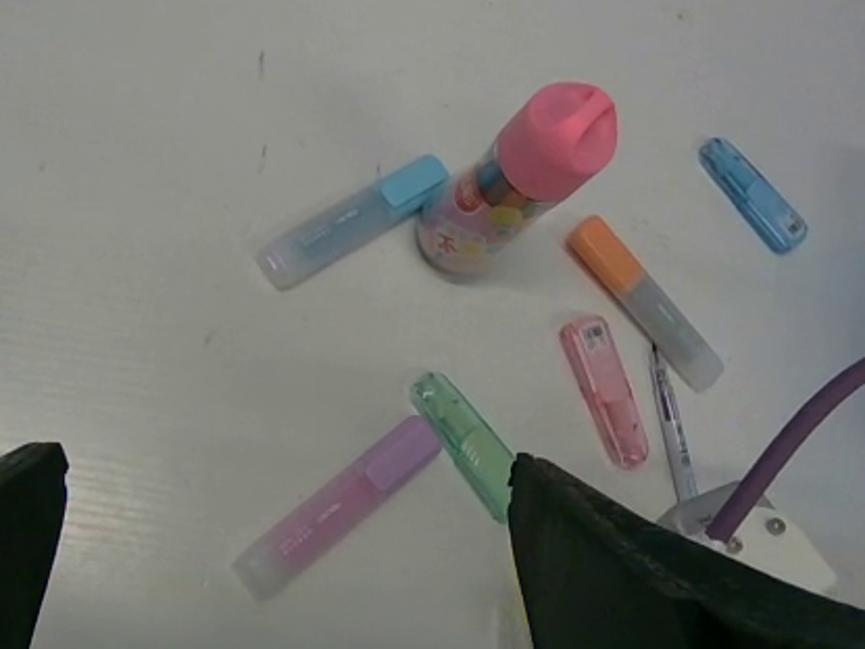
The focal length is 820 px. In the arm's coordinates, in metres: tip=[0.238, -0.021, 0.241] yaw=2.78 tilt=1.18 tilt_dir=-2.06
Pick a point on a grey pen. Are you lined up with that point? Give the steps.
Grey pen: pixel (670, 416)
Where the gripper would land if lowered vertically: (149, 552)
Gap right in the image ≈ 0.282 m
Gap up in the image ≈ 0.081 m
Image right, in the arm's axes = (cos(yaw), sin(yaw)) = (cos(2.78), sin(2.78)) = (-0.935, 0.354)
Image up, in the arm's axes = (-sin(yaw), cos(yaw)) = (-0.354, -0.935)
Move = gap right · image right + gap up · image up = 0.282 · (-0.935, 0.354) + 0.081 · (-0.354, -0.935) = (-0.292, 0.024) m
New position = tip + move = (0.238, -0.021) + (-0.292, 0.024) = (-0.054, 0.003) m
Distance to move = √((-0.292)² + 0.024²) = 0.293 m
Lined up (within 0.02 m)? 0.293 ≥ 0.02, so no
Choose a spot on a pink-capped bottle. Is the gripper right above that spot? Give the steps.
Pink-capped bottle: pixel (513, 182)
Where the gripper would land if lowered vertically: (149, 552)
Gap right in the image ≈ 0.135 m
Gap up in the image ≈ 0.153 m
Image right, in the arm's axes = (cos(yaw), sin(yaw)) = (cos(2.78), sin(2.78)) = (-0.935, 0.354)
Image up, in the arm's axes = (-sin(yaw), cos(yaw)) = (-0.354, -0.935)
Move = gap right · image right + gap up · image up = 0.135 · (-0.935, 0.354) + 0.153 · (-0.354, -0.935) = (-0.180, -0.095) m
New position = tip + move = (0.238, -0.021) + (-0.180, -0.095) = (0.058, -0.116) m
Distance to move = √((-0.180)² + (-0.095)²) = 0.204 m
Lined up (within 0.02 m)? 0.204 ≥ 0.02, so no
